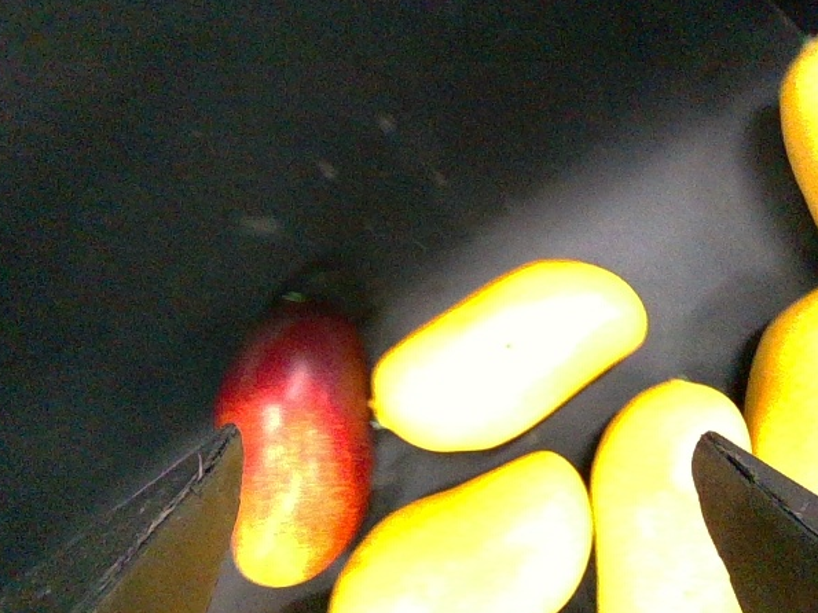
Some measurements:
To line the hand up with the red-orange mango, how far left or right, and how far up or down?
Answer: Left 5.6 centimeters, down 8.0 centimeters
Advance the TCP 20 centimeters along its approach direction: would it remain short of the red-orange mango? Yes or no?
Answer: No
